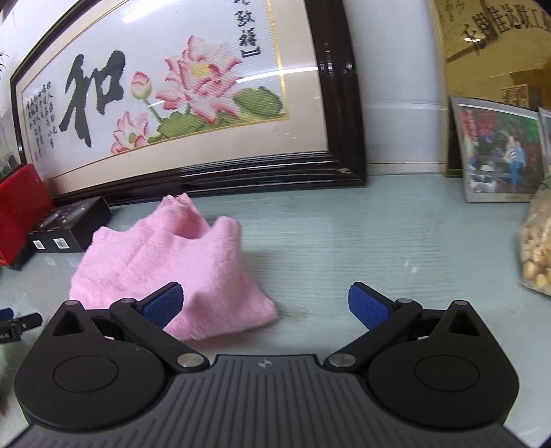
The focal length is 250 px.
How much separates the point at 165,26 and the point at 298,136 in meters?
0.268

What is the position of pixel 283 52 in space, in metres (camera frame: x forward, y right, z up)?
(0.266, 0.021, 0.215)

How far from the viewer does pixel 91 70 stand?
0.325 m

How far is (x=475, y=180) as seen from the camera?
0.241 metres

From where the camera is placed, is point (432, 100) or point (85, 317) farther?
point (432, 100)

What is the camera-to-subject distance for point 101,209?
1.245 feet

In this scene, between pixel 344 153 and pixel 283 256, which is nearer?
pixel 283 256

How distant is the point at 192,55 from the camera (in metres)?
0.291

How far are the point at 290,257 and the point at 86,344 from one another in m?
0.210

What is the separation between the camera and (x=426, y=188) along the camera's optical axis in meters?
0.290

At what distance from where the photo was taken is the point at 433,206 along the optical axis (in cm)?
26.0

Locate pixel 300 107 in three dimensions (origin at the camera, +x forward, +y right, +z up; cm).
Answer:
(29.5, 4.1, 14.6)

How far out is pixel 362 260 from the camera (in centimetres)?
22.5

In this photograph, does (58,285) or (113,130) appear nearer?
(58,285)

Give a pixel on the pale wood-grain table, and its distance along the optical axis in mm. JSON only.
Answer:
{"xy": [344, 241], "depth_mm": 249}

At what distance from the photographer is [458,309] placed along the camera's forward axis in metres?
0.070

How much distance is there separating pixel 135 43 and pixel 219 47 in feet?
0.516

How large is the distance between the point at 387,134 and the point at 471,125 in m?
0.134
